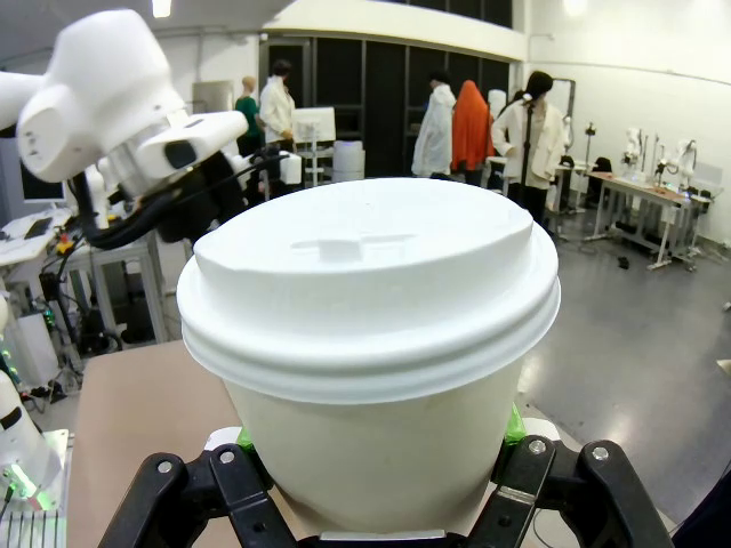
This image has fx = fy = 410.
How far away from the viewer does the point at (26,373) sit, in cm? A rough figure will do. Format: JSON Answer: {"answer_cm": 179}
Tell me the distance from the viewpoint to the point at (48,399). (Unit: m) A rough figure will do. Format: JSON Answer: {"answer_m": 1.87}
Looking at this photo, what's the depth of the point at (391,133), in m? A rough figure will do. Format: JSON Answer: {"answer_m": 6.38}
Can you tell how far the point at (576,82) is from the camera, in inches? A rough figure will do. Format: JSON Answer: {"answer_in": 222}
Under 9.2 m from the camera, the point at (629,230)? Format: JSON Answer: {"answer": true}
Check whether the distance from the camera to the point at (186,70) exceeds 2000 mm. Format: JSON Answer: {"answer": true}
